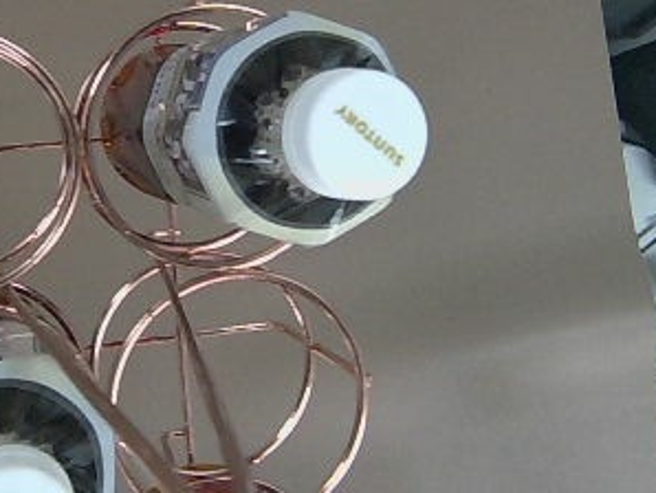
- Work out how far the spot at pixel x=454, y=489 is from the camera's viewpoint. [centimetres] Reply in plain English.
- The spot at pixel x=454, y=489 appears at a camera distance of 70.3 centimetres.
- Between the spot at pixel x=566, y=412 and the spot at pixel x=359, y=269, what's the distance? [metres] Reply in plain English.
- The straight-line distance between the spot at pixel x=566, y=412 and the spot at pixel x=359, y=269 is 0.179 metres.
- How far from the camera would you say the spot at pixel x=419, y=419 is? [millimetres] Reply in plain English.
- The distance from the camera to the spot at pixel x=419, y=419 is 686 millimetres.
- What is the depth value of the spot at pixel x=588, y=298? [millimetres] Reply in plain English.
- The distance from the camera to the spot at pixel x=588, y=298 is 704 millimetres.
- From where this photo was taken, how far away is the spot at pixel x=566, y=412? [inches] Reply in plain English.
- In this image, the depth of the spot at pixel x=566, y=412 is roughly 28.3 inches.
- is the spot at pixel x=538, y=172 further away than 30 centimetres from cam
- yes
